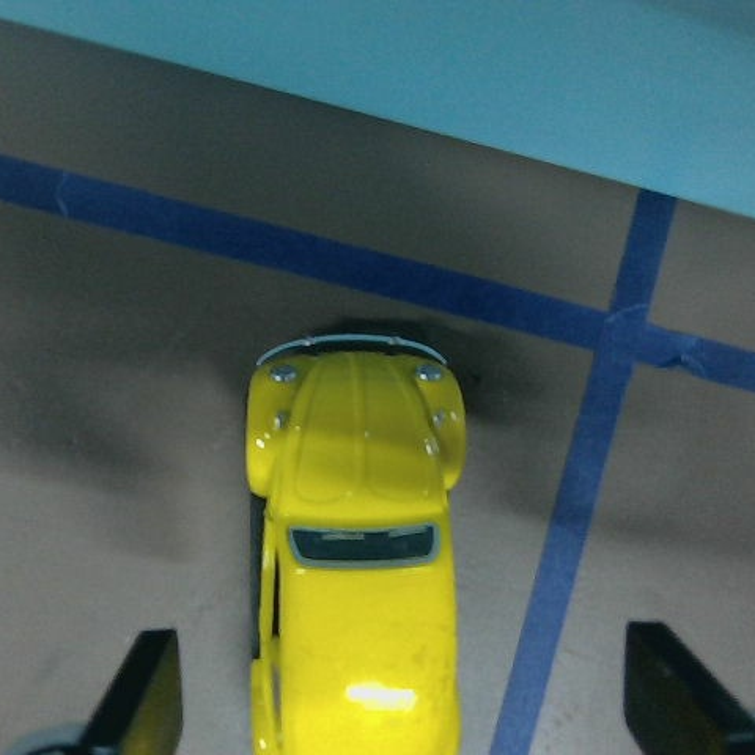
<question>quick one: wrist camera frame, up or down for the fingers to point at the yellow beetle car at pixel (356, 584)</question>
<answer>up</answer>
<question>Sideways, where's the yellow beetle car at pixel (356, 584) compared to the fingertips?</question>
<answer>0.4 in to the left</answer>
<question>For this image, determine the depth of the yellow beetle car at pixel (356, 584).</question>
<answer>5.6 in</answer>
